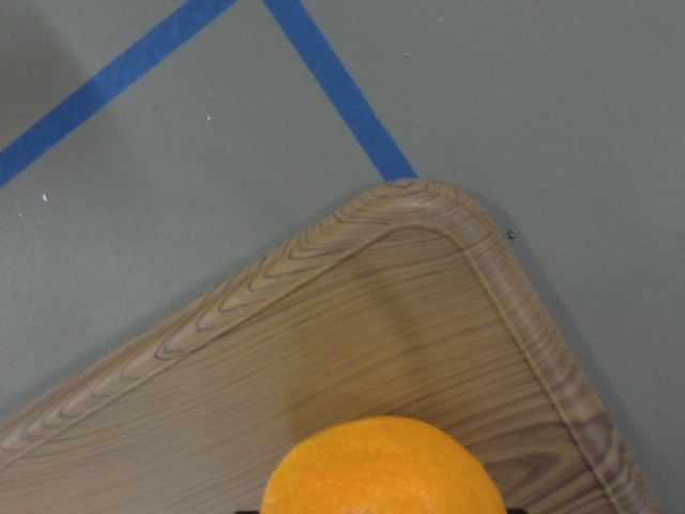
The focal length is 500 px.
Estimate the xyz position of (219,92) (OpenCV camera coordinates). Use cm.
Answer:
(-4.2, -5.7, 16.9)

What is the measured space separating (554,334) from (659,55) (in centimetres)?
9.6

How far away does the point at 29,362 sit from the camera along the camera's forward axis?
7.26 inches

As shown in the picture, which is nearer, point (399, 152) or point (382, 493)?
point (382, 493)

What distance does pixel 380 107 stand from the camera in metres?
0.166

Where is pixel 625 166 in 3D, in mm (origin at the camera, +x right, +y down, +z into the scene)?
(94, -31, 164)

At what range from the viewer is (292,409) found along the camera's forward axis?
165 mm

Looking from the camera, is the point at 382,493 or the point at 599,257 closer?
the point at 382,493

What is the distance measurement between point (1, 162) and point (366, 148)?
0.130 meters

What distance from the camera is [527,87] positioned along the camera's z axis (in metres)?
0.163

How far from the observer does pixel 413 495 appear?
12.4 centimetres

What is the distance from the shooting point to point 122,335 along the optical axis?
181 millimetres

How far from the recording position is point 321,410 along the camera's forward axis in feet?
0.540

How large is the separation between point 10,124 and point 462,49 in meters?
0.159

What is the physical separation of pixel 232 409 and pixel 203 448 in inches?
0.69

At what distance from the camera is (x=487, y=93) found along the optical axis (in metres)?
0.164

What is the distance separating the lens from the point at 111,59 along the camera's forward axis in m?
0.170

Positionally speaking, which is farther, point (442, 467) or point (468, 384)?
point (468, 384)

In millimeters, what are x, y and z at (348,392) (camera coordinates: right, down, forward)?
(2, 44, 163)

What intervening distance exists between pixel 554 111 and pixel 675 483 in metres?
0.137

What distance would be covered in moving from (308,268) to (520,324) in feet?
0.230
